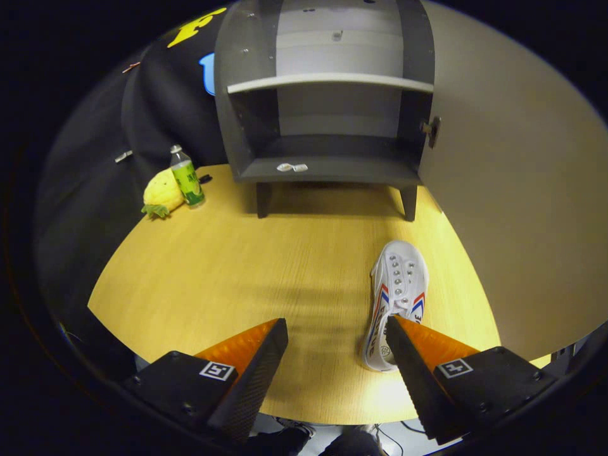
1. Can you tell how far the green-labelled bottle @ x=186, y=178 is from the camera? (Unit: centimetres) Roughly is fine. Say it as you would aloud.
forty-seven centimetres
2. Find the depth of the grey shoe cabinet @ x=327, y=108. (Unit: centimetres) Roughly is fine. Say it as you would aloud.
fifty centimetres
3. Please tell me whether the white sneaker @ x=396, y=292 or point x=436, y=237 is farther from the camera.
point x=436, y=237
4. Relative to the camera, is point x=292, y=130 nearer than the wooden table @ x=231, y=272?
nope
5. point x=259, y=163 or point x=303, y=284 nearer to camera
point x=303, y=284
6. What depth would a depth sensor at the camera report for point x=453, y=365? (Unit: centimetres) Roughly is fine. Say it as you would aloud.
five centimetres
7. i need the depth for point x=225, y=314
(Unit: centimetres) Roughly is fine. Say it as you would aloud.
thirty centimetres
